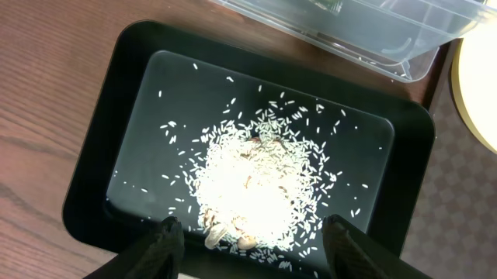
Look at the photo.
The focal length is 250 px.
- My fingers vs the black tray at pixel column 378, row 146: how far apart, left to right?
- 12.3 centimetres to the right.
- Robot self-check: advance 30 centimetres in gripper direction; still short of the black tray?
- No.
